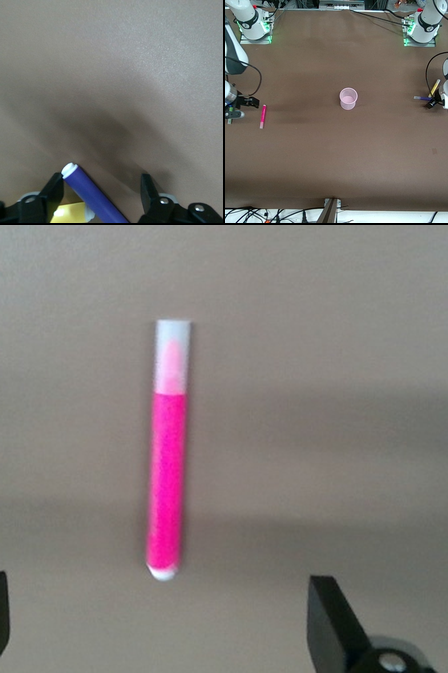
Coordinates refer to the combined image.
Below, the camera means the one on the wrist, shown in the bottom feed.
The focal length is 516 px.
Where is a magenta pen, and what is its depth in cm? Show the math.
Location: (169, 466)
Edges: (161, 580), (174, 320)
Apparent span = √((174 - 161)² + (580 - 320)²) = 260 px
Real span ≈ 13.4 cm
Depth = focal length × real span / apparent span = 516 × 13.4 / 260 = 26.6 cm
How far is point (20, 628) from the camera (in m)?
0.29
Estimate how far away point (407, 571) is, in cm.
26.5
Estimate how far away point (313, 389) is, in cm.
25.3
